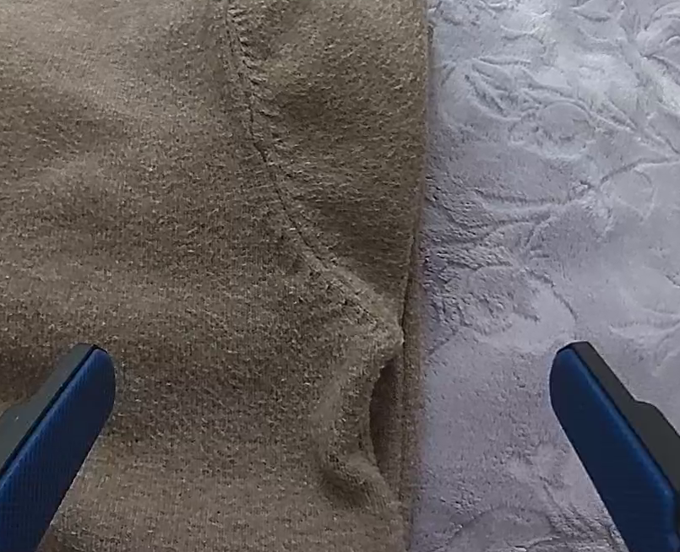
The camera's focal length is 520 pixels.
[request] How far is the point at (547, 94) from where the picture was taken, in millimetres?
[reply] The point at (547, 94) has a depth from the camera of 216 millimetres.
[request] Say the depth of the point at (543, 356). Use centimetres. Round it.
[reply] The range from the camera to the point at (543, 356) is 18 centimetres.
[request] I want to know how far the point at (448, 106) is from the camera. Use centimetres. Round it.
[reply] The range from the camera to the point at (448, 106) is 22 centimetres.
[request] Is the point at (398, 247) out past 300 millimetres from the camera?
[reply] no
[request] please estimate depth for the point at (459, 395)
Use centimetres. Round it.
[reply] Relative to the camera, the point at (459, 395) sits at a depth of 18 centimetres.
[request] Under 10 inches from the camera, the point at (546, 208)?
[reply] yes
